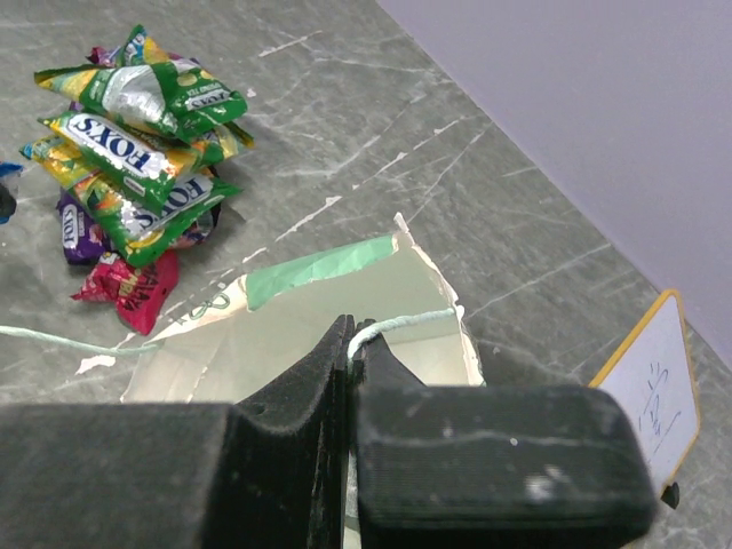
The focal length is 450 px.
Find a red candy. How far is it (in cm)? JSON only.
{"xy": [138, 291], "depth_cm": 42.1}
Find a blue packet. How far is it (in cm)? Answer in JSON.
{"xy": [12, 205], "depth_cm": 35.7}
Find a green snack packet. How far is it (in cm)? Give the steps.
Location: (172, 97)
Endpoints: (131, 126), (147, 64)
Apparent size = √((147 - 131)² + (126 - 64)²) = 64 px
True size ≈ 5.8 cm
Depth = focal length · true size / apparent size = 450 · 5.8 / 64 = 40.8 cm
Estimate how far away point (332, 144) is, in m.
0.570
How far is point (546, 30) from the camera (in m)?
0.532
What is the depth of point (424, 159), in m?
0.599
